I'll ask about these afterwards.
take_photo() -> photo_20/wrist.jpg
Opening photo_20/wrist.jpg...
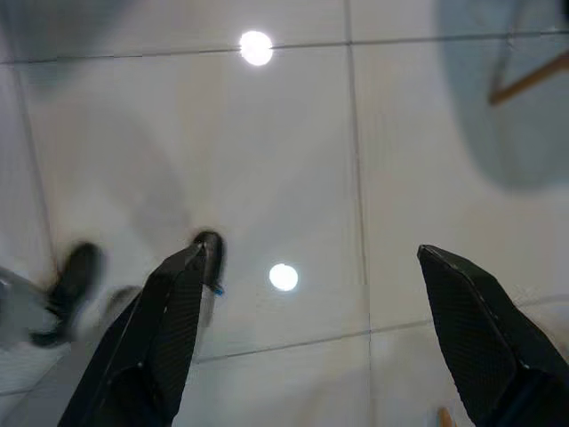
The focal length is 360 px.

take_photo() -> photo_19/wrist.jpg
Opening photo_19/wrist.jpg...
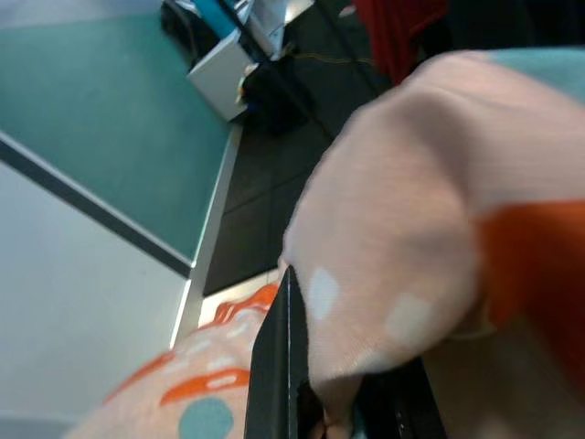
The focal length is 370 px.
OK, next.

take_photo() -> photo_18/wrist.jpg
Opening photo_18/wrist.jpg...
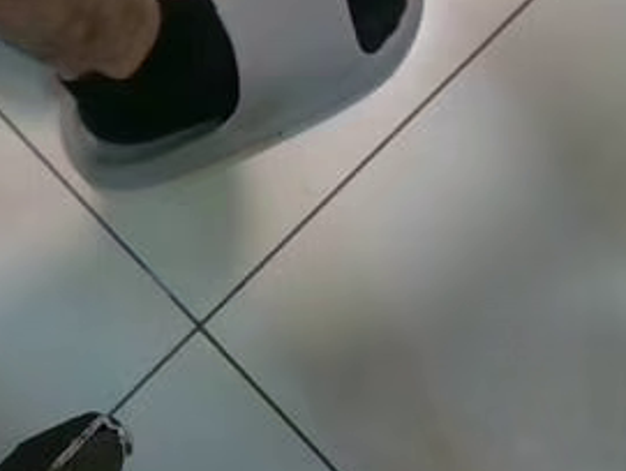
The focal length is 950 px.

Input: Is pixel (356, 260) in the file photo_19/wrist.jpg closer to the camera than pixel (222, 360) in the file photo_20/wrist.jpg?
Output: Yes.
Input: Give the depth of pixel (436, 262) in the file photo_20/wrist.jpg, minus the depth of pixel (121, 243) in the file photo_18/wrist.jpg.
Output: -22.4 inches.
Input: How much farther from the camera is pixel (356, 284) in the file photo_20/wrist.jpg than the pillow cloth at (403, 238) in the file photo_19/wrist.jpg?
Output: 27.2 inches.
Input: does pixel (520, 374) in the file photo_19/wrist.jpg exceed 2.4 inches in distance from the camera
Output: Yes.
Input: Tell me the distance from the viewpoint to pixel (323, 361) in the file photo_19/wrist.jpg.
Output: Around 2.4 inches.
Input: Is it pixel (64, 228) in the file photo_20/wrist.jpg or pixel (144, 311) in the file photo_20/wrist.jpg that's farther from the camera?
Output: Pixel (64, 228) in the file photo_20/wrist.jpg.
